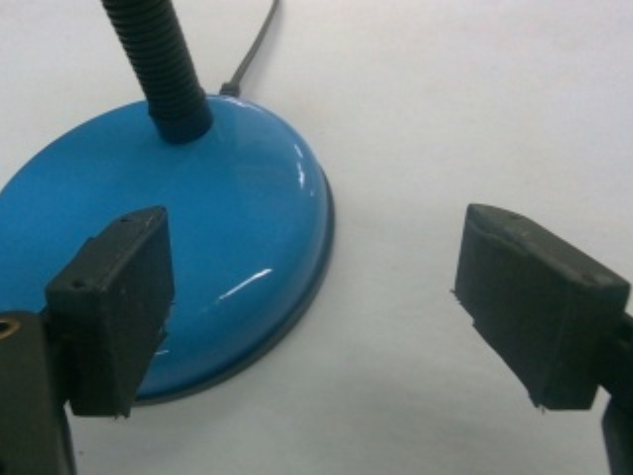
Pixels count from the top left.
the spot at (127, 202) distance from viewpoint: 6.0 inches.
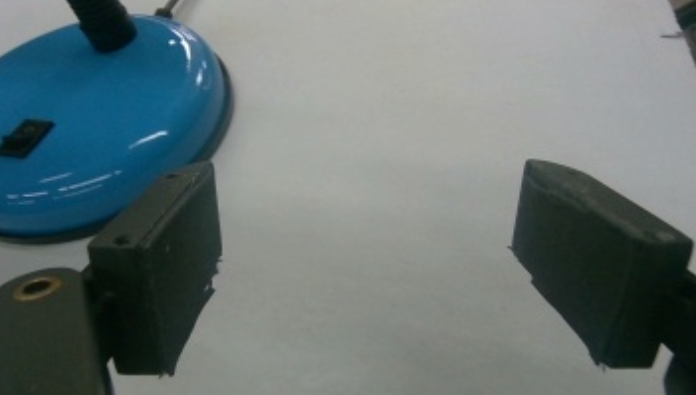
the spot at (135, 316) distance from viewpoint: 2.7 inches.
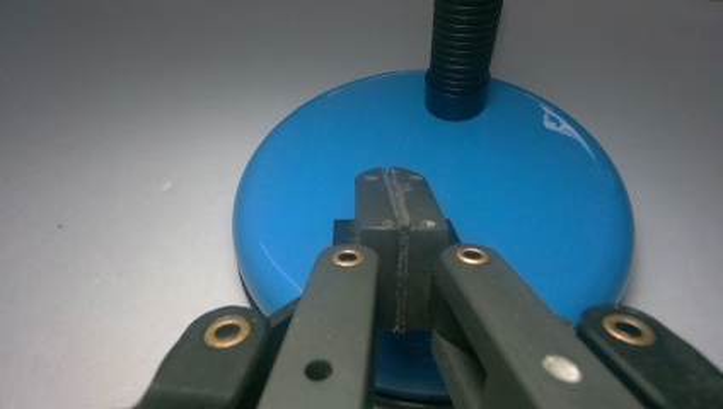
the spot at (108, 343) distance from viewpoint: 4.8 inches.
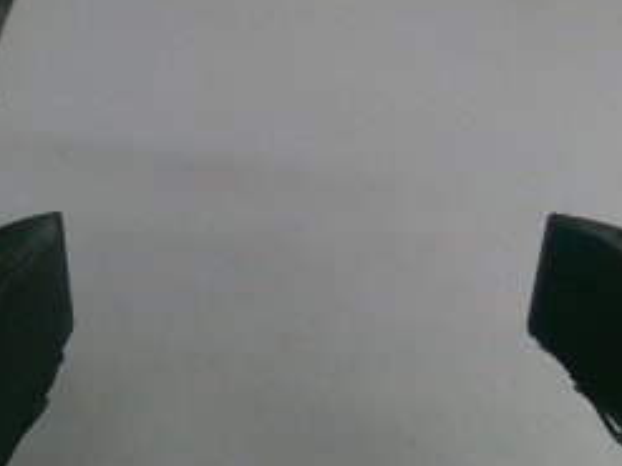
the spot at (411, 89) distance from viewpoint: 8.2 inches.
